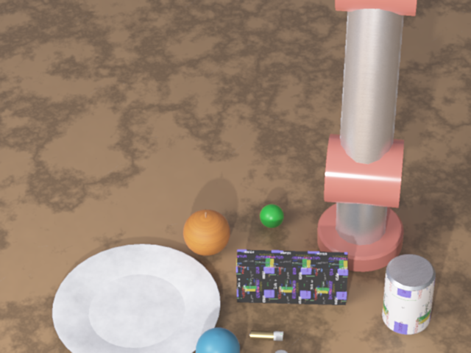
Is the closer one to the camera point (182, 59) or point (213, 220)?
point (213, 220)

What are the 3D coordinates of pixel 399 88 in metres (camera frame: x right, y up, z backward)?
(0.304, 0.164, -2.490)

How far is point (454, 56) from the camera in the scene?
2.554 m

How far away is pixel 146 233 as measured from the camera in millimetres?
2233

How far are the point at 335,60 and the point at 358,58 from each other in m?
0.585

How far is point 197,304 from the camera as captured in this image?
2.104 meters

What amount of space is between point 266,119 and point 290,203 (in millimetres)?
220

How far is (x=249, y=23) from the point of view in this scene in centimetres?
264.2

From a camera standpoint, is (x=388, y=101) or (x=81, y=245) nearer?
(x=388, y=101)

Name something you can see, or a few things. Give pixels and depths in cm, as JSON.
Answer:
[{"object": "battery", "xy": [266, 335], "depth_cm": 205.3}, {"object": "can", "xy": [408, 294], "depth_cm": 199.6}]

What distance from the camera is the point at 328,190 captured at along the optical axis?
81.29 inches

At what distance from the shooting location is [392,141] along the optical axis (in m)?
2.060

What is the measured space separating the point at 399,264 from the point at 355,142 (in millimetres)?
196

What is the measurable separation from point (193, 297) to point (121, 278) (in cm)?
12.7

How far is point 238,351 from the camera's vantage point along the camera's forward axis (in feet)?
6.545

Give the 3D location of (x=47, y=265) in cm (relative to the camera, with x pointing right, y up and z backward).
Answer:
(-30.7, -14.6, -218.5)

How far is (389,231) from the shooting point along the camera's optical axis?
2177mm
